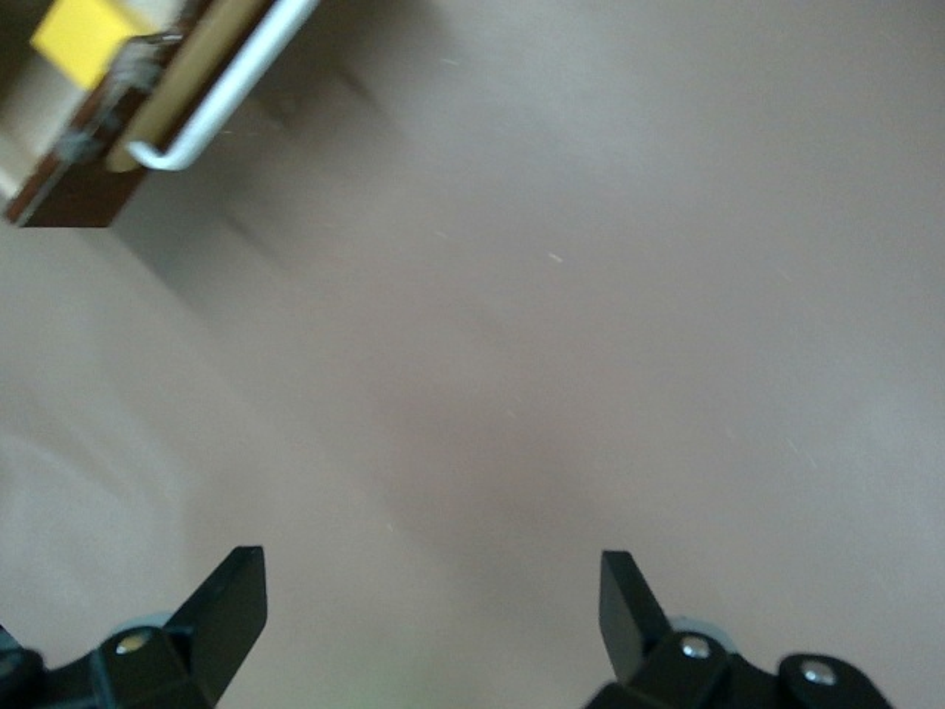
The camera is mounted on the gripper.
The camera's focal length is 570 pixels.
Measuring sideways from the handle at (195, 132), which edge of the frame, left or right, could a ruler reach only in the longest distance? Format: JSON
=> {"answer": "right"}
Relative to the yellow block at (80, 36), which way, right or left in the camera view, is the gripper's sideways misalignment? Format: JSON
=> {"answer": "right"}
